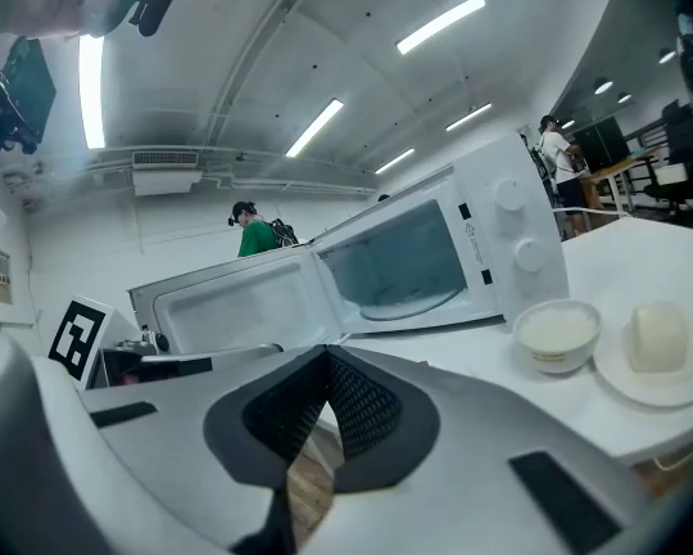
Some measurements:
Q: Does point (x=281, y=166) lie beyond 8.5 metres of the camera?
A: Nope
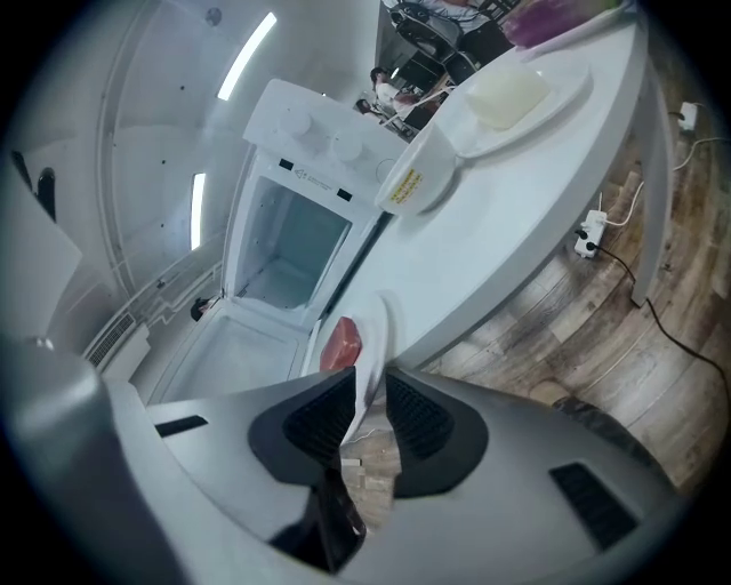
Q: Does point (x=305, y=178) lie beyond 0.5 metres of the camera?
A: Nope
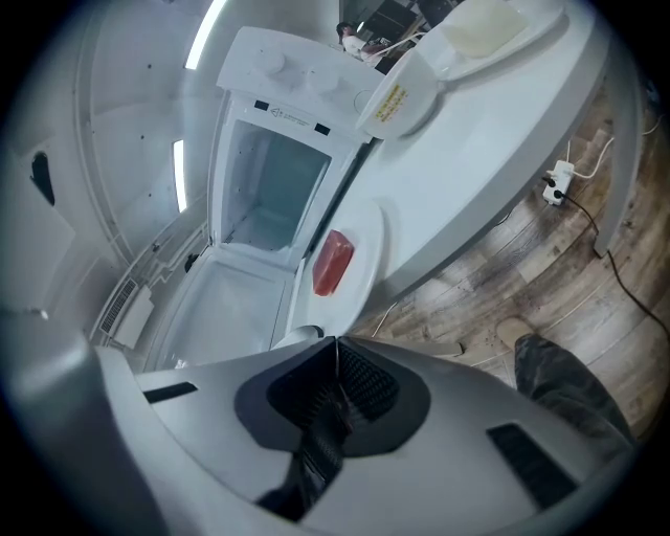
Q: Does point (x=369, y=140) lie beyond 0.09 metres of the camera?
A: Yep
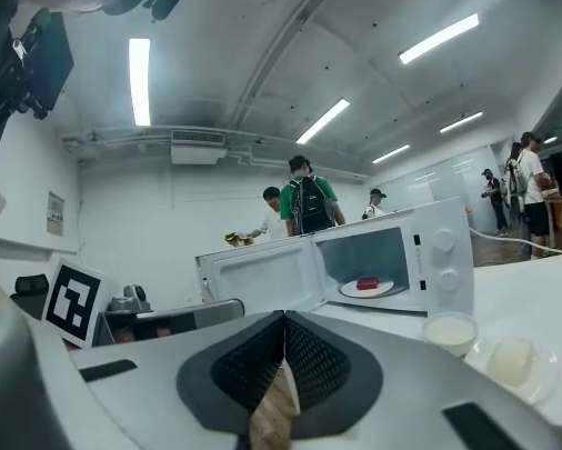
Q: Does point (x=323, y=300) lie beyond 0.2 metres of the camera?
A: Yep
